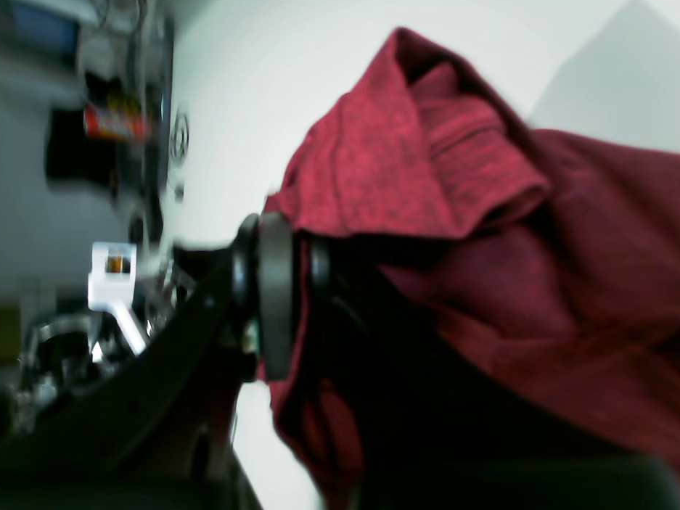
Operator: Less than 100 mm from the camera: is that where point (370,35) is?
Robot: nope
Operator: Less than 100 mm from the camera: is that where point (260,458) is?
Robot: nope
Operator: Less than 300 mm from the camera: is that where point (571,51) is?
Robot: yep
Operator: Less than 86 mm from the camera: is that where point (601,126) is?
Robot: nope
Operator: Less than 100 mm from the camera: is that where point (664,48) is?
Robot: nope
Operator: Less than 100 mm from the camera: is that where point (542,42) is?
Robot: nope
